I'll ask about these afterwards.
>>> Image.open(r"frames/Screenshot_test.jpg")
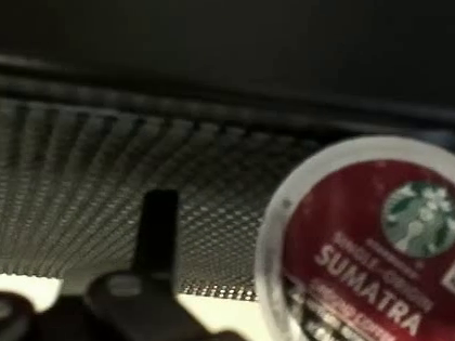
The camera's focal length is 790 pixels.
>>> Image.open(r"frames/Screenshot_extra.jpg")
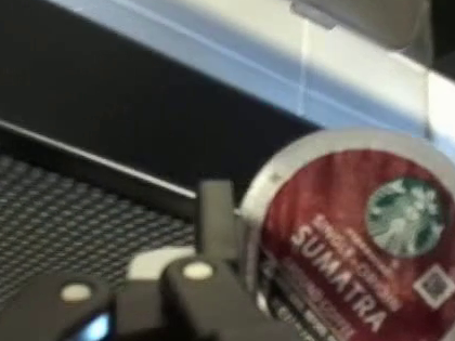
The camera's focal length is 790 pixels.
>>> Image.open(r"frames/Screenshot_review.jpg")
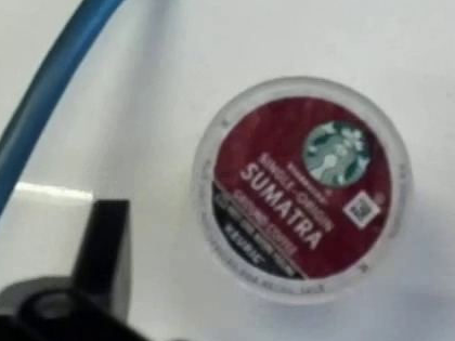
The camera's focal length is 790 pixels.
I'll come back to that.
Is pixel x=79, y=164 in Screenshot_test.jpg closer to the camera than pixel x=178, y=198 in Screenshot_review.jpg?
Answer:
Yep
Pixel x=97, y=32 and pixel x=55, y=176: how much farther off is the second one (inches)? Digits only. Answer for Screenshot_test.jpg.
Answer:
2.4
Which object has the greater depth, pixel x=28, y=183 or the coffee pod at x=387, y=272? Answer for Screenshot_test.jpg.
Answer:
pixel x=28, y=183
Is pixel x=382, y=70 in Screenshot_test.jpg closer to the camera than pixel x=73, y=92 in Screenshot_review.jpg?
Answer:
Yep
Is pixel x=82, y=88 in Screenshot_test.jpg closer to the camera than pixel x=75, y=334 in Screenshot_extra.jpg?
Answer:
Nope
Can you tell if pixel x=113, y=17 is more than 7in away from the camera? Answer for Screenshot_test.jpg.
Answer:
Nope
